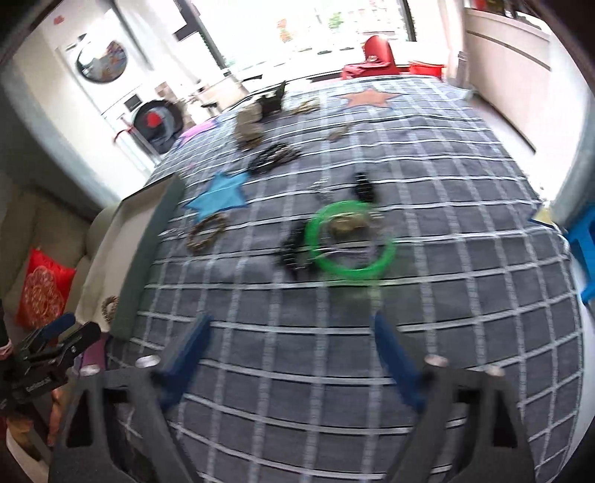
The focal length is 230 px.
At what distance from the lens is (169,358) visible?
0.240 feet

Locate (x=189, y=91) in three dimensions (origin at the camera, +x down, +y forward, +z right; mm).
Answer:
(-1407, 1474, -883)

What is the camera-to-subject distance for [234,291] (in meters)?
0.220

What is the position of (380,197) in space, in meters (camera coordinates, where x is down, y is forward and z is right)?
(-0.059, 0.220, 0.093)

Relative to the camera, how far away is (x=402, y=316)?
0.514 feet

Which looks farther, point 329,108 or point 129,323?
point 329,108

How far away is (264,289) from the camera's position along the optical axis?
21.0 centimetres

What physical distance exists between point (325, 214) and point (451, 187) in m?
0.148

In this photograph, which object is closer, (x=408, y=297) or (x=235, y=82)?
(x=408, y=297)

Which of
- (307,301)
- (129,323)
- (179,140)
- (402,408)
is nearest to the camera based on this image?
(402,408)

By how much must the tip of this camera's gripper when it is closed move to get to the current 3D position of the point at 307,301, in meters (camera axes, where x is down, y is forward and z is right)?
(0.003, 0.060, 0.013)

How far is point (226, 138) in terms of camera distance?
44.0 centimetres

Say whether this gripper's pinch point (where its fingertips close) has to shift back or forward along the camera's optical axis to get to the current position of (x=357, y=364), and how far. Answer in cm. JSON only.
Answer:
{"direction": "forward", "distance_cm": 2.0}

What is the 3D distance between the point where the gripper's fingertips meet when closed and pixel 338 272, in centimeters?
6.2

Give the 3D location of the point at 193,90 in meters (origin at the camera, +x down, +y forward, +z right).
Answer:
(-1.299, 1.359, -0.774)

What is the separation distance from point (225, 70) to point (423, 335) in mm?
2144

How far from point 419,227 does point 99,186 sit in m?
1.244

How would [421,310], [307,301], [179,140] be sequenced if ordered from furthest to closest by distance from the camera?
[179,140] → [307,301] → [421,310]

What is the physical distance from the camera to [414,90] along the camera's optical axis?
0.337m

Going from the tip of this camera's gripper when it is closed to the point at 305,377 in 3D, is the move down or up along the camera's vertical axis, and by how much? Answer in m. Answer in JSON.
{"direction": "down", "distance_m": 0.058}

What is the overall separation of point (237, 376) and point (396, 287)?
153 millimetres

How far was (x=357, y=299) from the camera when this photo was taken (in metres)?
0.176

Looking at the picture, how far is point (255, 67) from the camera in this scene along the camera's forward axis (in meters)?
1.616

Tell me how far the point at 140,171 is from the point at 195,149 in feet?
3.228

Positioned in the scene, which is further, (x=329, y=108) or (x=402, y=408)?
(x=329, y=108)

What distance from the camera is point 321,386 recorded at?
14.9cm

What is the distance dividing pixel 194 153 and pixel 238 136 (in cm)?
14.9
